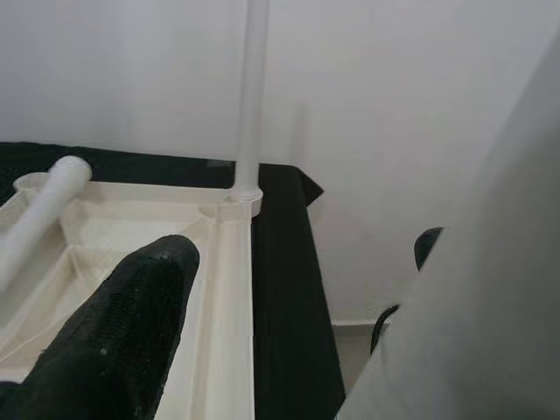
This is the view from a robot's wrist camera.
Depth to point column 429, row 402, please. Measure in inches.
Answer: That's 2.8 inches.
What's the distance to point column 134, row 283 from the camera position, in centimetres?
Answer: 7.4 centimetres.
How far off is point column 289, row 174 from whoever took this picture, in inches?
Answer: Maybe 26.4 inches.
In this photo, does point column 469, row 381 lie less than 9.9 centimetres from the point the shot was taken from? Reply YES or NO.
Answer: YES
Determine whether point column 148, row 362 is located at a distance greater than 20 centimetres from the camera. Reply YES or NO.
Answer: NO
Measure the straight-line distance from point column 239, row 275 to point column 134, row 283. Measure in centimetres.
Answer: The distance is about 34.2 centimetres.
